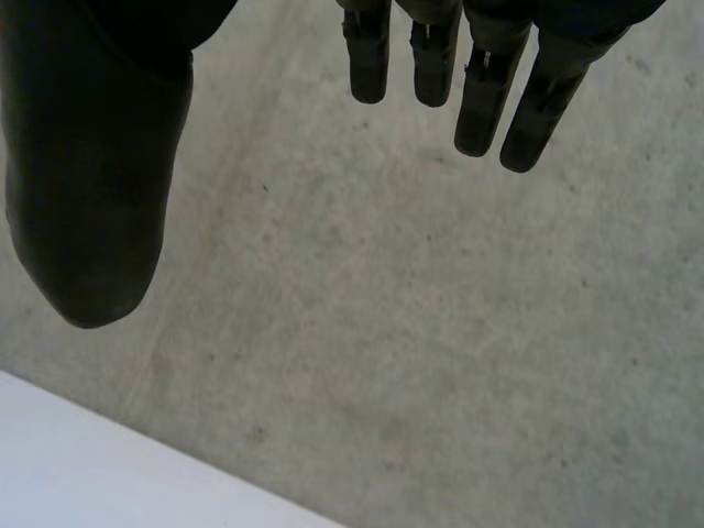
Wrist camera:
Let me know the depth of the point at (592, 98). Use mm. 649 mm.
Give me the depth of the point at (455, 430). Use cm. 63.7 cm.
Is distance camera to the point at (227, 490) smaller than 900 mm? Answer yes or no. Yes.
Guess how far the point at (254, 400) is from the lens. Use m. 0.658 m.
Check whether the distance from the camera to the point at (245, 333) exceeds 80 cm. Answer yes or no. No.
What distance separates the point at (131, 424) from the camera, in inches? 26.3 in.
